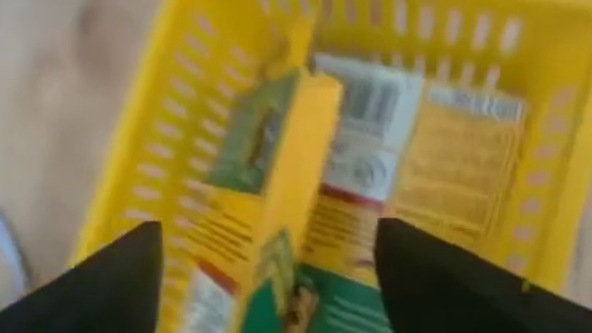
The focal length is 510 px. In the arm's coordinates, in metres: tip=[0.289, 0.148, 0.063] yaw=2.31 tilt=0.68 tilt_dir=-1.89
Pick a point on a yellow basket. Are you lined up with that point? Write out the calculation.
Yellow basket: pixel (556, 70)
Where the gripper would land if lowered vertically: (282, 243)
Offset right in the picture ≈ 0.063 m
Offset up in the picture ≈ 0.041 m
Picture right, in the arm's axes = (cos(yaw), sin(yaw)) = (cos(2.31), sin(2.31)) = (-0.674, 0.739)
Picture up, in the arm's axes = (-sin(yaw), cos(yaw)) = (-0.739, -0.674)
Move = offset right × picture right + offset up × picture up = 0.063 × (-0.674, 0.739) + 0.041 × (-0.739, -0.674) = (-0.073, 0.019) m
Target = tip + move = (0.289, 0.148) + (-0.073, 0.019) = (0.216, 0.167) m
Length of the move = √((-0.073)² + 0.019²) = 0.075 m
Lined up (within 0.02 m)? 0.075 ≥ 0.02, so no
